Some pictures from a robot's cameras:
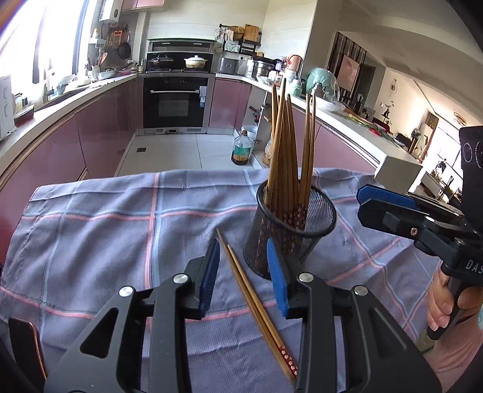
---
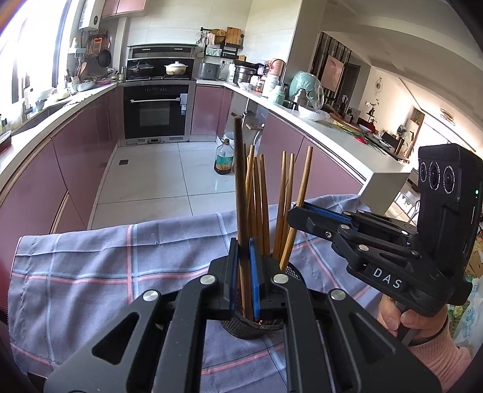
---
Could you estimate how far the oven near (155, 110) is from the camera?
Roughly 1.778 m.
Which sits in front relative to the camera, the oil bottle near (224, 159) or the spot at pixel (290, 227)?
Pretty sure it's the spot at pixel (290, 227).
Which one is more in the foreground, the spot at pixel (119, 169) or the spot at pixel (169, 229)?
the spot at pixel (169, 229)
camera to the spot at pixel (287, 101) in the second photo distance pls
Maybe 1.295 m.
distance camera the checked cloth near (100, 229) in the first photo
Looks like 0.200 m.
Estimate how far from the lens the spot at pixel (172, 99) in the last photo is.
It's about 1.759 m away.
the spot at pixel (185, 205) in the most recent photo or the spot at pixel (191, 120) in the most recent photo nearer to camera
Going with the spot at pixel (185, 205) in the most recent photo.
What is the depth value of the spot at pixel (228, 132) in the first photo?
Roughly 2.318 m.
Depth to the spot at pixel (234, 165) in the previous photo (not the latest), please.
About 1.802 m from the camera.
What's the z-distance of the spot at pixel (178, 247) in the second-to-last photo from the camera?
Somewhere near 0.220 m.
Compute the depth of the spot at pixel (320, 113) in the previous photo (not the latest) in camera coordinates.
I'd say 0.847 m.
